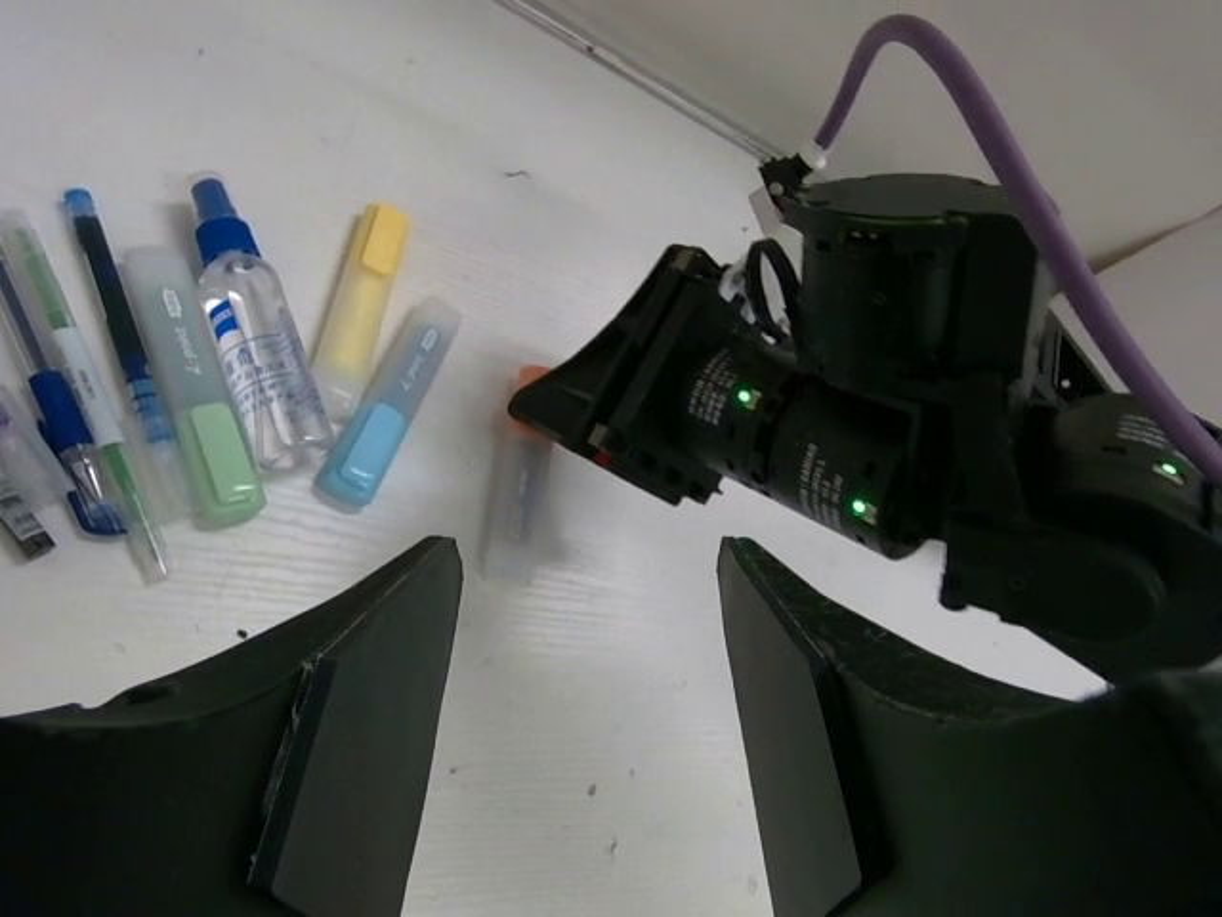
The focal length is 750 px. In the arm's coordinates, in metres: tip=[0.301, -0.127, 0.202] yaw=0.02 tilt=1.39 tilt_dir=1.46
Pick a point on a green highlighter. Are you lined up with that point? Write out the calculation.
Green highlighter: pixel (193, 392)
Going straight down, the gripper lands at: (320, 692)
Error right in the picture ≈ -0.072 m
Error up in the picture ≈ 0.104 m
Picture right, in the arm's axes = (cos(yaw), sin(yaw)) = (cos(0.02), sin(0.02)) = (1.000, 0.020)
Picture up, in the arm's axes = (-sin(yaw), cos(yaw)) = (-0.020, 1.000)
Move = error right * picture right + error up * picture up = -0.072 * (1.000, 0.020) + 0.104 * (-0.020, 1.000) = (-0.074, 0.103) m
New position = tip + move = (0.301, -0.127) + (-0.074, 0.103) = (0.227, -0.024) m
Length of the move = sqrt((-0.074)^2 + 0.103^2) = 0.127 m
Lined up (within 0.02 m)? 0.127 >= 0.02, so no
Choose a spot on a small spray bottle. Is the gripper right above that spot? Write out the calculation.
Small spray bottle: pixel (258, 344)
Going straight down, the gripper lands at: (320, 692)
Error right in the picture ≈ -0.054 m
Error up in the picture ≈ 0.129 m
Picture right, in the arm's axes = (cos(yaw), sin(yaw)) = (cos(0.02), sin(0.02)) = (1.000, 0.020)
Picture up, in the arm's axes = (-sin(yaw), cos(yaw)) = (-0.020, 1.000)
Move = error right * picture right + error up * picture up = -0.054 * (1.000, 0.020) + 0.129 * (-0.020, 1.000) = (-0.057, 0.128) m
New position = tip + move = (0.301, -0.127) + (-0.057, 0.128) = (0.244, 0.001) m
Length of the move = sqrt((-0.057)^2 + 0.128^2) = 0.140 m
Lined up (within 0.02 m)? 0.140 >= 0.02, so no
